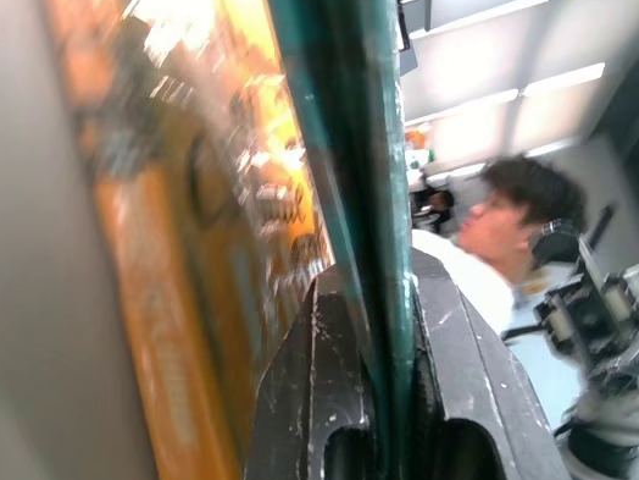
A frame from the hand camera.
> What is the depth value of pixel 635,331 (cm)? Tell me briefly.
Its depth is about 30.2 centimeters.
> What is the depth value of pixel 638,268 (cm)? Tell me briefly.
Its depth is about 31.1 centimeters.
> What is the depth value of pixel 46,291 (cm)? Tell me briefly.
Its depth is about 9.3 centimeters.
